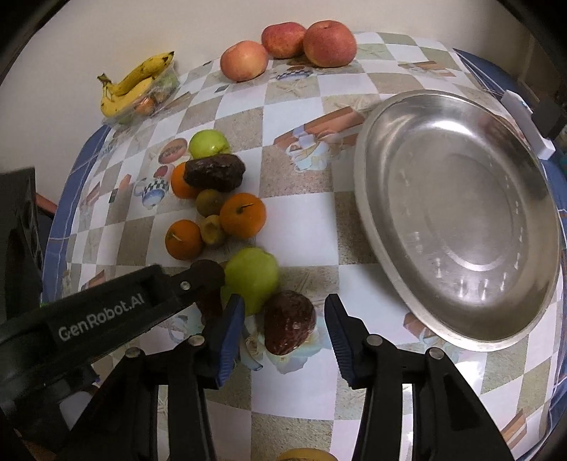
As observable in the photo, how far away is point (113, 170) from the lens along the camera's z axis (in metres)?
0.287

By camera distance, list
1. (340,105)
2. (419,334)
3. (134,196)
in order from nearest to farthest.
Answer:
1. (419,334)
2. (340,105)
3. (134,196)

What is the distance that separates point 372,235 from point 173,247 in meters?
0.150

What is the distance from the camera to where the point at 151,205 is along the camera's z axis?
22.7cm

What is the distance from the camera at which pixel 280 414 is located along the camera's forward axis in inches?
5.15

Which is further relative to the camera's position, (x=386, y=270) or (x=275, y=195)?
(x=275, y=195)

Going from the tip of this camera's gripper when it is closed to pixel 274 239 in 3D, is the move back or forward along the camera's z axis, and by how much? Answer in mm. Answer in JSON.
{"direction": "forward", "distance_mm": 44}

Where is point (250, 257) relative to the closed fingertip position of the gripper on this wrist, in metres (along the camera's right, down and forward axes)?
(-0.022, -0.027, 0.011)

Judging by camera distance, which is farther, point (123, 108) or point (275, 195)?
point (123, 108)

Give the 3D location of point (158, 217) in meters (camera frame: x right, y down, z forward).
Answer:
(-0.140, -0.030, 0.218)

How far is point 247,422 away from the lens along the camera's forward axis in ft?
0.437

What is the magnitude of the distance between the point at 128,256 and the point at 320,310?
0.227 meters

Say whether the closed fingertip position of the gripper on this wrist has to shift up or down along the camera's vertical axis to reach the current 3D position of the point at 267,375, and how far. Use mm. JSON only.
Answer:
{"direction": "down", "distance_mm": 64}

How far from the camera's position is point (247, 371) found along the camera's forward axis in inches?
5.82

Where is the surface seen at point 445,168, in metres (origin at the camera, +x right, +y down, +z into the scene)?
(0.149, -0.068, 0.149)

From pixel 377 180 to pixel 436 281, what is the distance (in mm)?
88

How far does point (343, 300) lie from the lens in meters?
0.147

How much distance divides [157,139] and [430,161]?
13.85 inches

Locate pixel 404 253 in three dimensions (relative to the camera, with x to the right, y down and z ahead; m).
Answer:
(0.090, 0.007, 0.141)

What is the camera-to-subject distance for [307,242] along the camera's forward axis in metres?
0.166

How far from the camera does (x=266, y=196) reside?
18.7 centimetres

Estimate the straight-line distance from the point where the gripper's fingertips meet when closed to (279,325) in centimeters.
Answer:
1.5

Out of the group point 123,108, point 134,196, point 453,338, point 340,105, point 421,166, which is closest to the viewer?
point 453,338

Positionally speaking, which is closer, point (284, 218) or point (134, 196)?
point (284, 218)

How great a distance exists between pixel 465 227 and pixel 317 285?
136mm

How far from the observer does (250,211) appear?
15.7cm

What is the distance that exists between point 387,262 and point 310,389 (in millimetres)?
106
